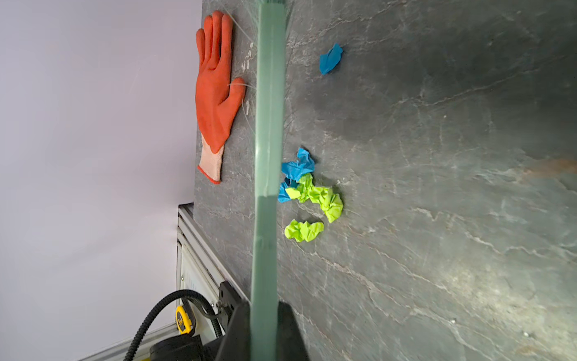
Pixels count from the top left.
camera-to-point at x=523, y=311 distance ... 16 centimeters
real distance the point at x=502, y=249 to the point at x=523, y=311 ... 3 centimeters
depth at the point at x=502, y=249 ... 16 centimeters
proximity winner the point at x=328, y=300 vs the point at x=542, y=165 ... the point at x=542, y=165
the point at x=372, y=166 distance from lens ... 22 centimeters
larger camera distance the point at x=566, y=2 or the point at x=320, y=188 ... the point at x=320, y=188
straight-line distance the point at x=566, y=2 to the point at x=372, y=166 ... 12 centimeters
